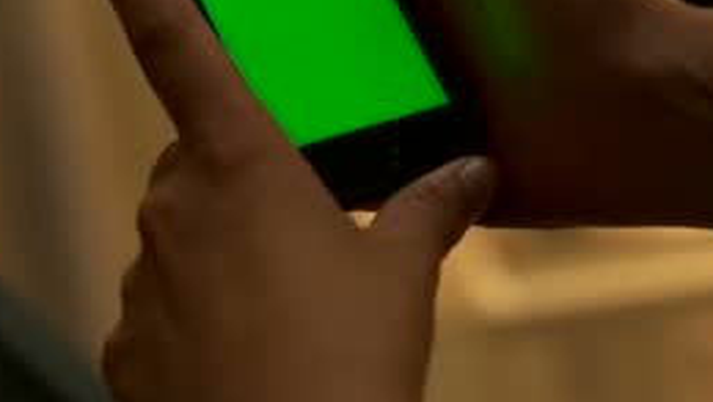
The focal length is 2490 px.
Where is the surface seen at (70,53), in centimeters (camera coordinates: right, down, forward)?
(-44, -22, 380)

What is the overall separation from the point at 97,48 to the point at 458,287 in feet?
3.08

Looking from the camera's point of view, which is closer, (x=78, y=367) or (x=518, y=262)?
(x=78, y=367)

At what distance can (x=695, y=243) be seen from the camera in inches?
175

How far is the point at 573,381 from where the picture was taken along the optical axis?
14.2 ft

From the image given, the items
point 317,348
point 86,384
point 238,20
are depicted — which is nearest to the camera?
point 317,348

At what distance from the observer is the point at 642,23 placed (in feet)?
3.05

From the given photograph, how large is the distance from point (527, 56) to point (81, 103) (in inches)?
113

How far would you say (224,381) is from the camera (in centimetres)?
70

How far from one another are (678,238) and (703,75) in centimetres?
357

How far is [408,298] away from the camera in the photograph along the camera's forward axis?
702mm

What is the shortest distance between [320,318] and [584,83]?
0.28 m

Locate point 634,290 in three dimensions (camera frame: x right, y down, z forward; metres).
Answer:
(0.50, 0.16, 4.45)

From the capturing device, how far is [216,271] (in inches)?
27.9

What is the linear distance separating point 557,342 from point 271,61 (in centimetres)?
355

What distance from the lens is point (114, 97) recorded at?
3824 mm

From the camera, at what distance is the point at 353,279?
70 cm

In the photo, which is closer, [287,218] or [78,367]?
[287,218]

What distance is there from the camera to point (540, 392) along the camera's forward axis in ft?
14.1

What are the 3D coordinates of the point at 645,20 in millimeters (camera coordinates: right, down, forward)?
(109, -68, 930)

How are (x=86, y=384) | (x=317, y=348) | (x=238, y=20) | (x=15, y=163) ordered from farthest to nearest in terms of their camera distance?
1. (x=15, y=163)
2. (x=86, y=384)
3. (x=238, y=20)
4. (x=317, y=348)

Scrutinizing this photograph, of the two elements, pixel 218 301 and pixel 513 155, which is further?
pixel 513 155

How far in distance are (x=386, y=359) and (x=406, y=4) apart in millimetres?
305
